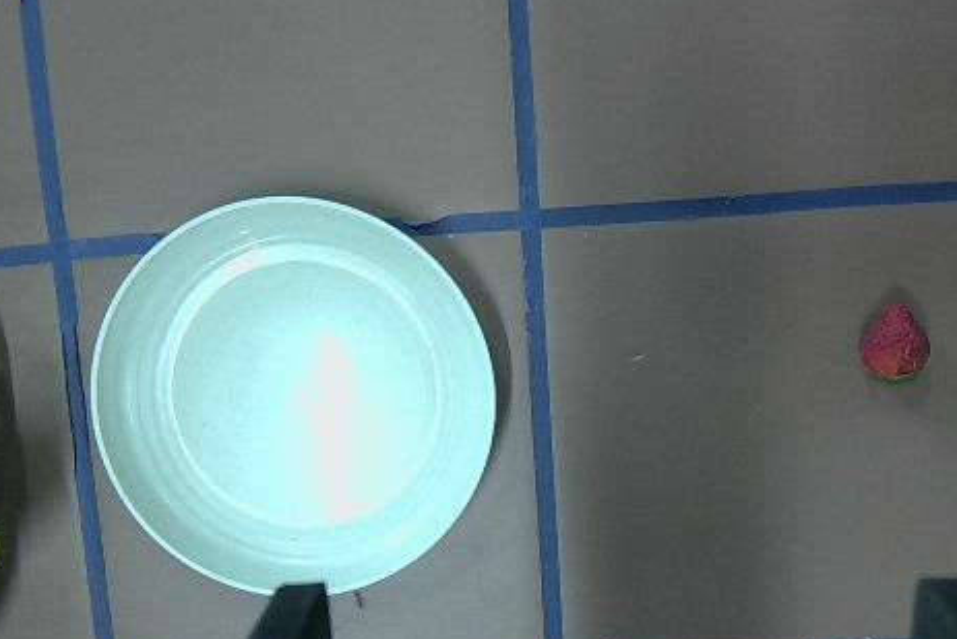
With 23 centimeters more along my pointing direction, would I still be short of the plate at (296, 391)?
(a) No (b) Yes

b

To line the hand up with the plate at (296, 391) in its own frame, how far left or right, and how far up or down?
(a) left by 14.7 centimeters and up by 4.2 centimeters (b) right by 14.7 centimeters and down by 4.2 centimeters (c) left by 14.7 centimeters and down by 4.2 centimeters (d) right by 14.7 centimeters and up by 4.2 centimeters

c

